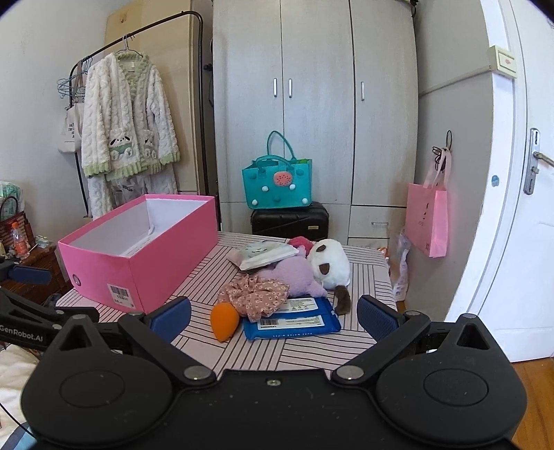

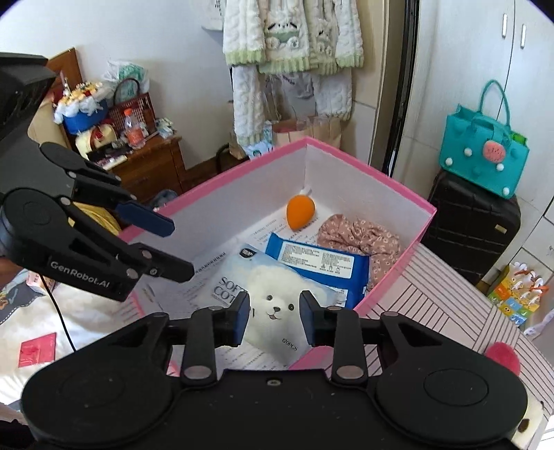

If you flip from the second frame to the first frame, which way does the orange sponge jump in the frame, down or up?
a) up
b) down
b) down

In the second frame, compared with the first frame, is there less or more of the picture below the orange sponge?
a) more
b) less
a) more

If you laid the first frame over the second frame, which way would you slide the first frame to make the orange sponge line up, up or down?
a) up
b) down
a) up

